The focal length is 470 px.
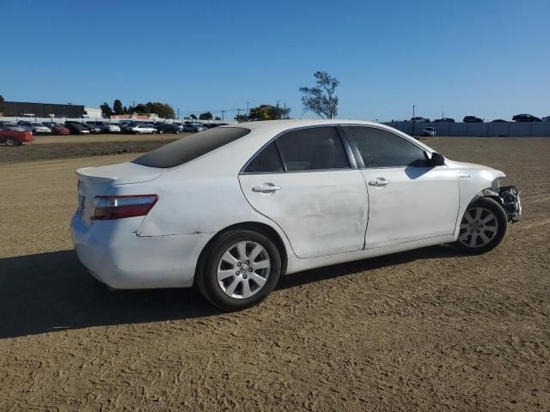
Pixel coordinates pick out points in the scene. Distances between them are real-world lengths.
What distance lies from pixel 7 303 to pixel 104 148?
2404cm

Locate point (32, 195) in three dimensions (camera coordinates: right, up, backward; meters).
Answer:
(-5.31, 0.23, -10.19)

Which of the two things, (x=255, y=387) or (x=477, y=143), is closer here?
(x=255, y=387)

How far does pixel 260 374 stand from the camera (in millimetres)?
2979

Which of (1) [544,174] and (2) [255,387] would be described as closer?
(2) [255,387]

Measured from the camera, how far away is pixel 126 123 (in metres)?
70.0

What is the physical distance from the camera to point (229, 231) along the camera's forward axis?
12.3 ft

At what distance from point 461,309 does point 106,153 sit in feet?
76.7

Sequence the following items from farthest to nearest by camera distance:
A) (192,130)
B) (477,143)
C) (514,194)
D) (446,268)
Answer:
(192,130)
(477,143)
(514,194)
(446,268)

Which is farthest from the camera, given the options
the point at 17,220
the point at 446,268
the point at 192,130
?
the point at 192,130

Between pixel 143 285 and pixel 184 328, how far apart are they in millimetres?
460

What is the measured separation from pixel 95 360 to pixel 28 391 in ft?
1.47

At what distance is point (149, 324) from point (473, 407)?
239 centimetres

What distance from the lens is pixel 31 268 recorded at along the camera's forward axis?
16.6 ft

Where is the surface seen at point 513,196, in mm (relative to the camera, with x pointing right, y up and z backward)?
(3042, 115, -5941)

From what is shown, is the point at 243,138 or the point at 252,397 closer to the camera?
the point at 252,397

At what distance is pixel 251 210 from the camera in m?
3.81

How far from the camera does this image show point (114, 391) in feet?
9.21

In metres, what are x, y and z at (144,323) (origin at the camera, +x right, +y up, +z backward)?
(-1.05, -0.94, -3.75)

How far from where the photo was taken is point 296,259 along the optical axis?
4.10 meters

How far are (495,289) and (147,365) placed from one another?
10.3 feet

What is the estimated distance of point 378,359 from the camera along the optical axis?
313 centimetres

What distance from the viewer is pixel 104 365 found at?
311 centimetres
